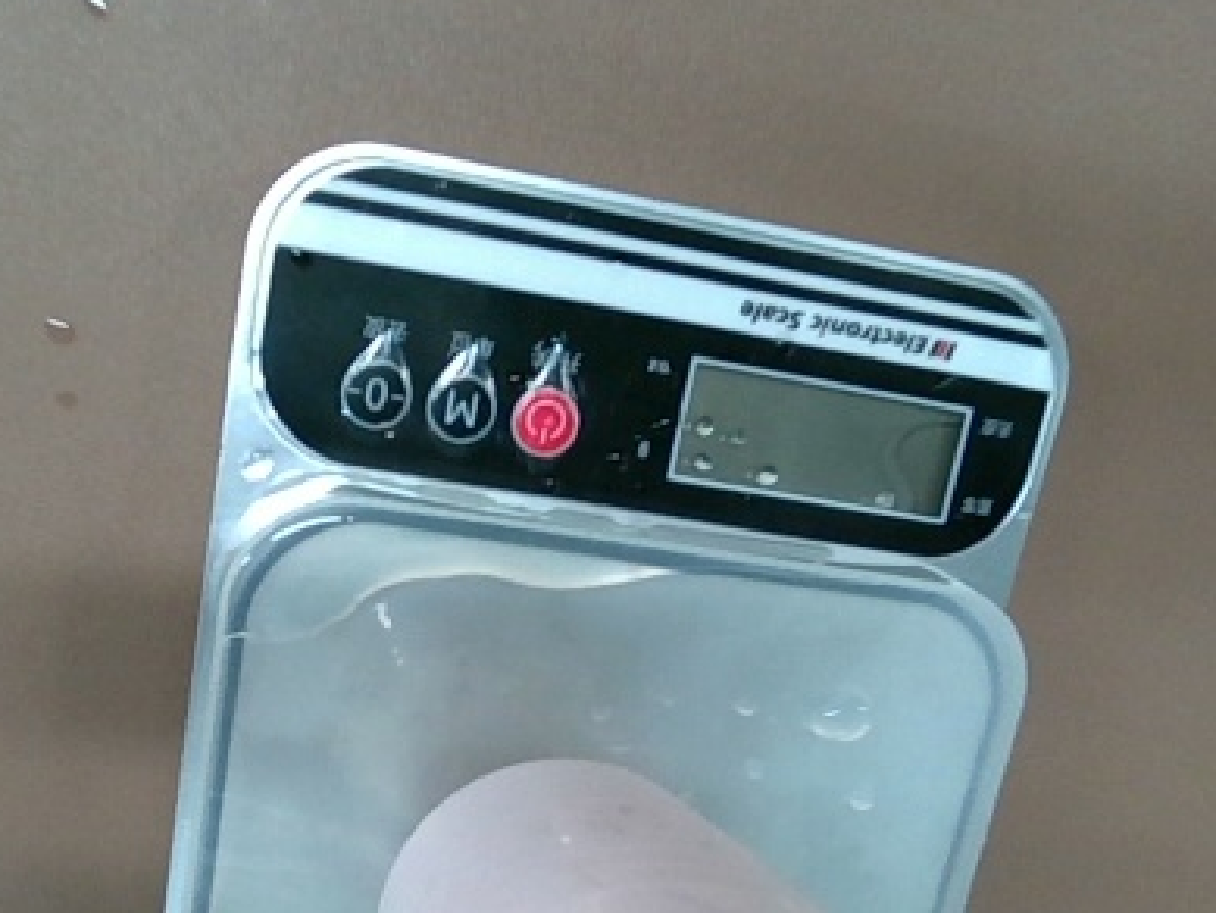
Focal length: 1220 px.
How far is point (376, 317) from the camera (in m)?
0.198
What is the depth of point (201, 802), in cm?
20.4
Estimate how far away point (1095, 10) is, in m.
0.219
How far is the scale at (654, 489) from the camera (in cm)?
21.5
